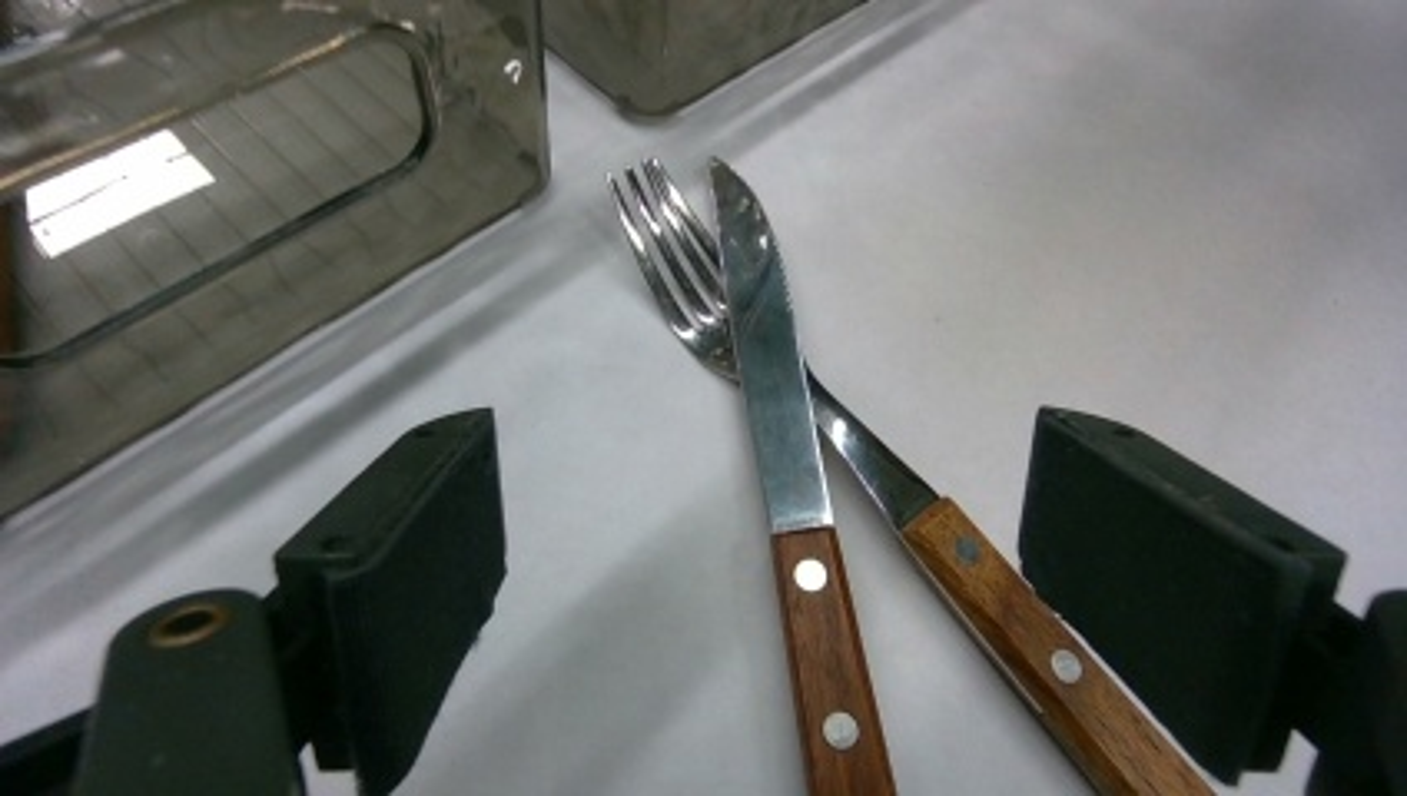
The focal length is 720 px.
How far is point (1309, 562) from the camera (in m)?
0.06
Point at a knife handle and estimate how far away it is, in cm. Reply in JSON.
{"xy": [837, 711], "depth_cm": 12.5}
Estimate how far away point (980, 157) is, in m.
0.22
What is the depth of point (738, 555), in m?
0.15
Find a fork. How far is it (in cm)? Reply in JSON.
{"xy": [1093, 718], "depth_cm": 12.9}
